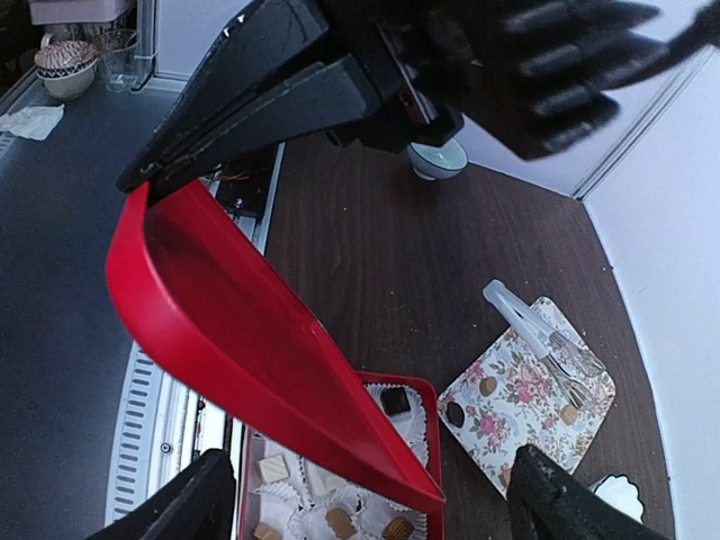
The spot at pixel <467, 348> has a depth from the camera of 48 centimetres.
Between the spot at pixel <568, 294> and the spot at pixel <113, 503>, the one lying at greater depth is the spot at pixel <568, 294>.
In camera coordinates, the spot at pixel <192, 64> has a depth of 58 centimetres.
The spot at pixel <366, 170> has a depth from the camera of 61 centimetres.
The direct distance between the spot at pixel <568, 294> and the spot at pixel <113, 503> works out to 72 centimetres.
From the spot at pixel <366, 170> to the spot at pixel <408, 215> it is 11 centimetres.
The picture puts the spot at pixel <408, 215> at a depth of 58 centimetres.
Relative to the camera, the spot at pixel <672, 143> sits at a depth of 60 centimetres.
